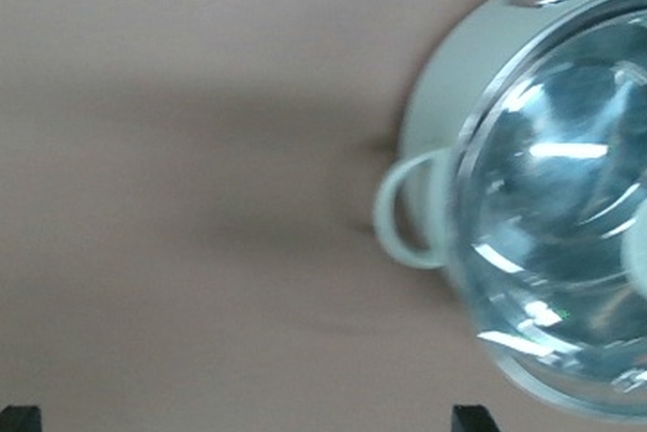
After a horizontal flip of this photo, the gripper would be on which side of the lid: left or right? right
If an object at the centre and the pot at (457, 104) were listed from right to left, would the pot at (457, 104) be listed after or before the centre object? before
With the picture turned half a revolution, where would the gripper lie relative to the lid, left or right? right
